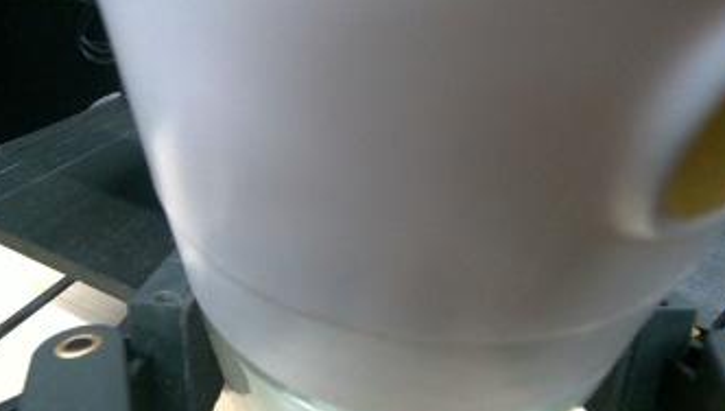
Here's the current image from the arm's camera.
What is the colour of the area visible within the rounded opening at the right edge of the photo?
Dark yellow

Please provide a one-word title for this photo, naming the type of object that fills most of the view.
Container

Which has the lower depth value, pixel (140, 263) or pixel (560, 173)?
pixel (560, 173)

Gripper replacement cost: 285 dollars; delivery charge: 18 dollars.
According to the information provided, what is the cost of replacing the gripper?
The cost of replacing the gripper is 285 dollars.

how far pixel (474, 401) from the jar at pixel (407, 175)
roughly 39 mm

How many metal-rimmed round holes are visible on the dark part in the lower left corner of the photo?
There is one metal-rimmed round hole.

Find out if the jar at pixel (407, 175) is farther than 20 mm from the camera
yes

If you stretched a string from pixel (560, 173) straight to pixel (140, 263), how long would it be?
roughly 261 mm

